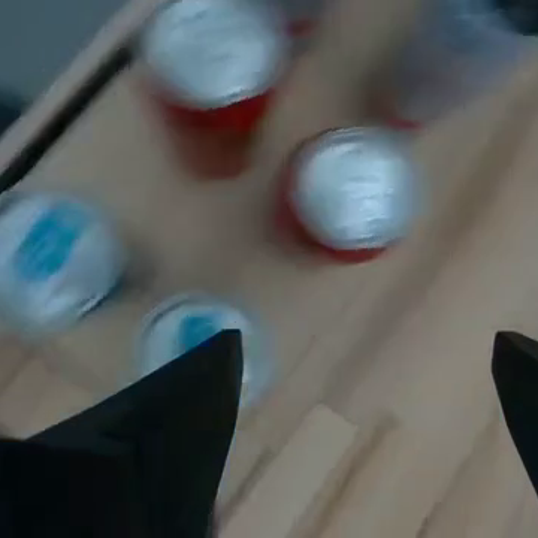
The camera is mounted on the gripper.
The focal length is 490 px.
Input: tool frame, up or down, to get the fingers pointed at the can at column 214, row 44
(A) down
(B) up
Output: (B) up
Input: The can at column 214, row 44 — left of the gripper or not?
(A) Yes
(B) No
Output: (A) Yes
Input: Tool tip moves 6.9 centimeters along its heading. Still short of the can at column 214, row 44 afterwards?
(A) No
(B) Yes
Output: (B) Yes
